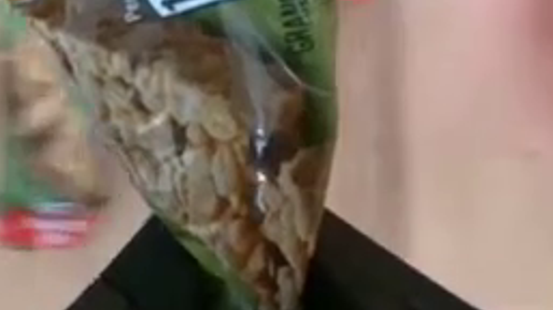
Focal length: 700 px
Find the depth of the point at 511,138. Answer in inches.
Looks like 8.0 in.
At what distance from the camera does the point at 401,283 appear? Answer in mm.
Roughly 78 mm.
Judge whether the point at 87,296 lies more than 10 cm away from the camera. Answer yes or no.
no
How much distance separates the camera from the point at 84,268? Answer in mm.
Around 211 mm.
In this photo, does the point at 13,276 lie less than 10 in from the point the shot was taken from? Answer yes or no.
yes
